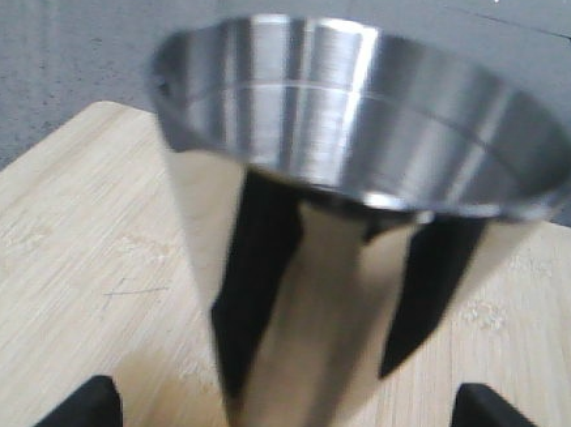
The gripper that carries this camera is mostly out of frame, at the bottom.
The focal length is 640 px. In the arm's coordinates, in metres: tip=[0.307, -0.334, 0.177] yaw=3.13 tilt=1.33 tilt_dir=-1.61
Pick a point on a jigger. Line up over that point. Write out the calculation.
Jigger: pixel (358, 170)
Where the gripper would land: (288, 424)
Offset right in the picture ~ 0.002 m
Offset up in the picture ~ 0.002 m
Picture right, in the arm's axes = (cos(yaw), sin(yaw)) = (cos(3.13), sin(3.13)) = (-1.000, 0.012)
Picture up, in the arm's axes = (-sin(yaw), cos(yaw)) = (-0.012, -1.000)
Move = offset right * picture right + offset up * picture up = 0.002 * (-1.000, 0.012) + 0.002 * (-0.012, -1.000) = (-0.002, -0.002) m
New position = tip + move = (0.307, -0.334) + (-0.002, -0.002) = (0.305, -0.336) m
Distance to move = sqrt((-0.002)**2 + (-0.002)**2) = 0.003 m
Lined up before moving (within 0.02 m)? 0.003 < 0.02, so yes
